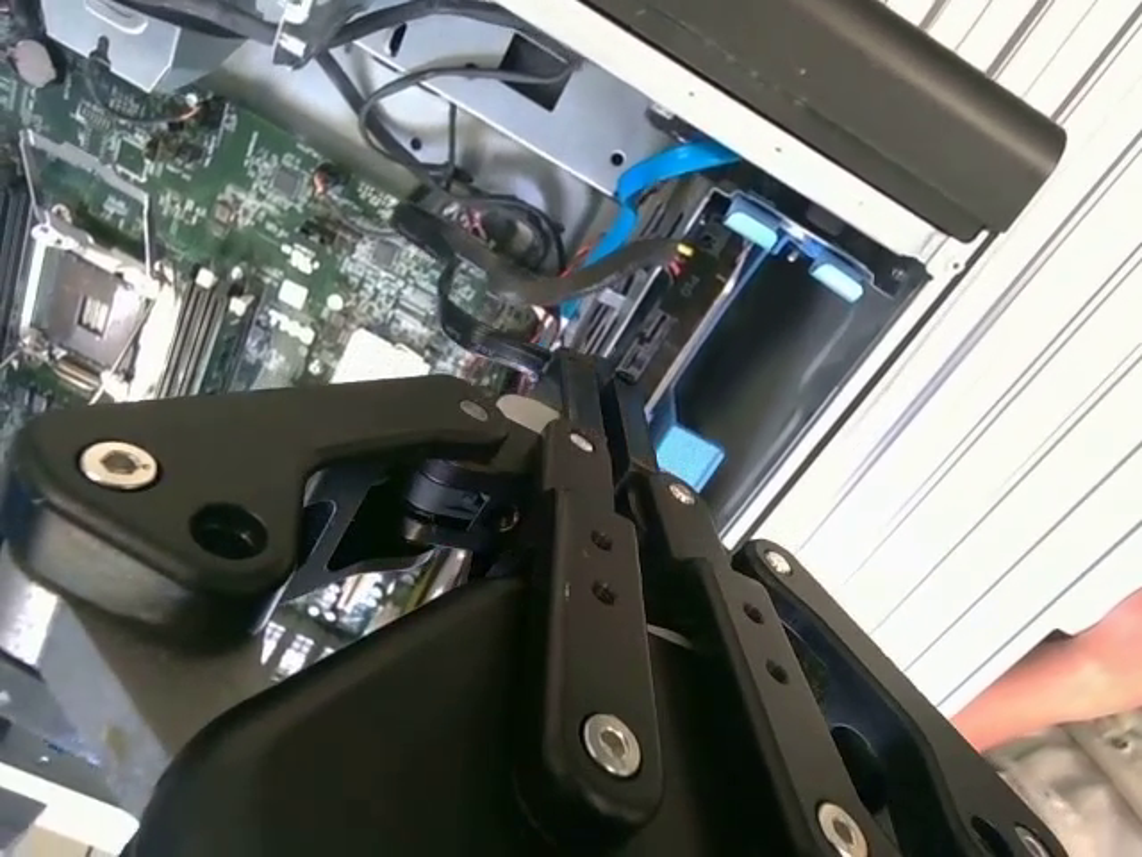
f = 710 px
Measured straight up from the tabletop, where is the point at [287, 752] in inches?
12.7

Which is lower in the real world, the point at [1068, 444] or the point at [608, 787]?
point at [1068, 444]

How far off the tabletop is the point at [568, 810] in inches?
12.7

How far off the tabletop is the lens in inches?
14.3

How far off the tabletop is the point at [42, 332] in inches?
0.0

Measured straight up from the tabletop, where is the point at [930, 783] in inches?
11.9

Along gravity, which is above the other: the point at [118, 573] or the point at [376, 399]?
point at [118, 573]

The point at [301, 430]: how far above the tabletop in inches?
11.3

